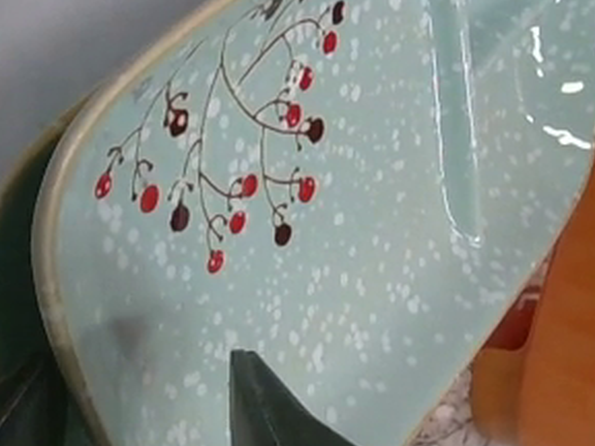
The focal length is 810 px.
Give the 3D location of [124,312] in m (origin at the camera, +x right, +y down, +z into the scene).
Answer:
(-0.031, 0.016, 0.144)

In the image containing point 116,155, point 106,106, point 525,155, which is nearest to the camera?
point 106,106

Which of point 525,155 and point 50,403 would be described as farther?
point 525,155

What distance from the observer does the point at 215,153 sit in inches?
6.29

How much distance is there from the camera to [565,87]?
0.273 meters

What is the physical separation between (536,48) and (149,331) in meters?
0.165

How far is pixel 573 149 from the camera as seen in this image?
28.0 centimetres

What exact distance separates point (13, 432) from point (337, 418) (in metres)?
0.122

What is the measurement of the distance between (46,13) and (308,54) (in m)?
0.056

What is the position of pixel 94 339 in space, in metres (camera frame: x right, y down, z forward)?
(-0.034, 0.019, 0.130)

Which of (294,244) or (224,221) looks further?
(294,244)

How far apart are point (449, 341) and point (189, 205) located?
109mm

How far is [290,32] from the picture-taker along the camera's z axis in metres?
0.168

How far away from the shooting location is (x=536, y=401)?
1.089ft

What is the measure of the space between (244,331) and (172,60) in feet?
0.242

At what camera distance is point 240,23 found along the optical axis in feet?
0.488

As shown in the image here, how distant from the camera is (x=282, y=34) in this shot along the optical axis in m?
0.165

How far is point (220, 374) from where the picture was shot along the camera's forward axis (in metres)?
0.176

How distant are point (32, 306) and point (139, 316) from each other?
2.5cm

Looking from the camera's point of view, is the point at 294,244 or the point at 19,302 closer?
the point at 19,302

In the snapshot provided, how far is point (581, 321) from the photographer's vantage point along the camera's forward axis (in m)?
0.322

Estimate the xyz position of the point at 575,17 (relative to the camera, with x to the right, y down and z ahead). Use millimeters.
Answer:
(84, -63, 266)

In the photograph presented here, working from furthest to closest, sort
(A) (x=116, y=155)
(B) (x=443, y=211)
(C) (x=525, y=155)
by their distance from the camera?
(C) (x=525, y=155) > (B) (x=443, y=211) > (A) (x=116, y=155)
